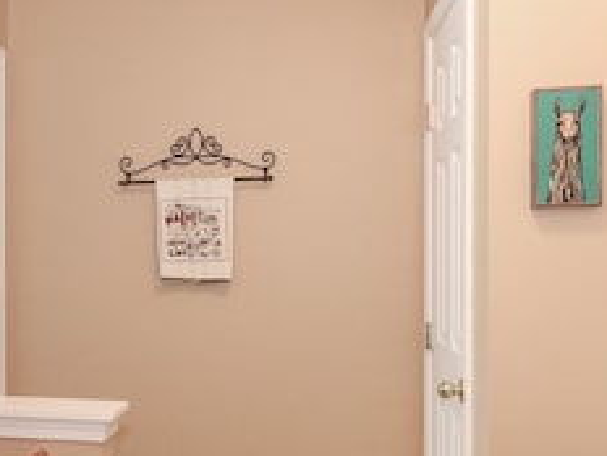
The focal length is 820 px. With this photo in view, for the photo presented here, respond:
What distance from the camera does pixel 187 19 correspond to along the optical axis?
3276 mm

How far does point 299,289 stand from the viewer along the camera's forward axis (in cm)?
321

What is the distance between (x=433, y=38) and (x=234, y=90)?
749 millimetres

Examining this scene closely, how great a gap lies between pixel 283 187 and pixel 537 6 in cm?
135

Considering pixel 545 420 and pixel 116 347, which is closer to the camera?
pixel 545 420

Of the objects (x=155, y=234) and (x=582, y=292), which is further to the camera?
(x=155, y=234)

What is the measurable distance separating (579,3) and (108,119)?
1.83 m

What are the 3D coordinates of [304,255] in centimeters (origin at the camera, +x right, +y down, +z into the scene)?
(-1, 11, 322)

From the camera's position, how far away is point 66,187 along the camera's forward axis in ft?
10.7

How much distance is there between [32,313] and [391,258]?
4.74ft

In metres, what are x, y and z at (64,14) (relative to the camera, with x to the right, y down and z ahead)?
(-0.99, -0.88, 3.29)

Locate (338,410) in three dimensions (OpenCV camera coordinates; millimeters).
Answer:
(118, 698, 3176)

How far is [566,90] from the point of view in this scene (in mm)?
2066

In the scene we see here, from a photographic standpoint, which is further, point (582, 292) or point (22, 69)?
point (22, 69)

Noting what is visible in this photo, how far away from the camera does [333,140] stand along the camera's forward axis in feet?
10.6

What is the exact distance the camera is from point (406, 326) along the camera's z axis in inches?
125

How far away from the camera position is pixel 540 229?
2077 mm

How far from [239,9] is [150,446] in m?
1.76

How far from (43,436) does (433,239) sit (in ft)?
5.15

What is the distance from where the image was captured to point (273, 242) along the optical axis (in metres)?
3.22

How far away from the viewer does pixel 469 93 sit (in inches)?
91.8
